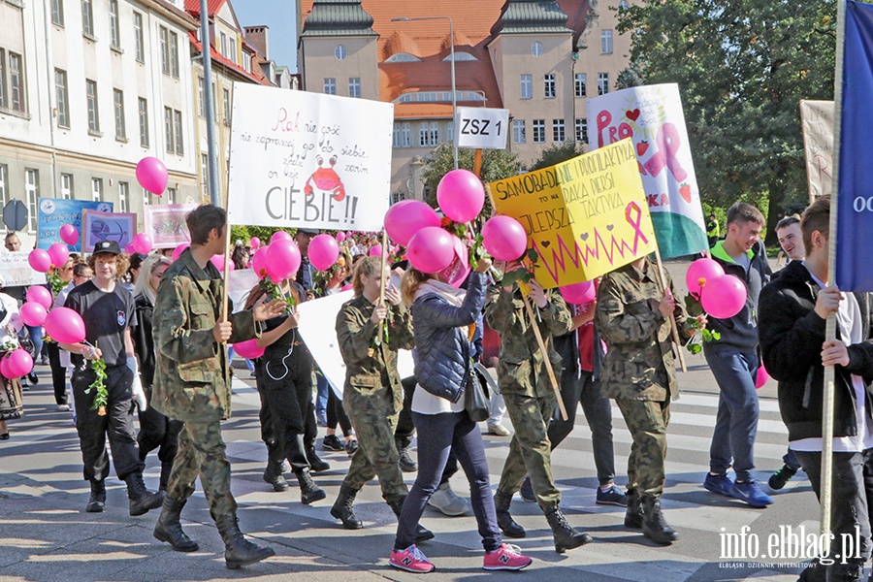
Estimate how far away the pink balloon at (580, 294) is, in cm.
609.8
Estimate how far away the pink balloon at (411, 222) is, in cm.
542.6
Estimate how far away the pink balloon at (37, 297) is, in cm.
1012.5
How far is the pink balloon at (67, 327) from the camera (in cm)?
653.1
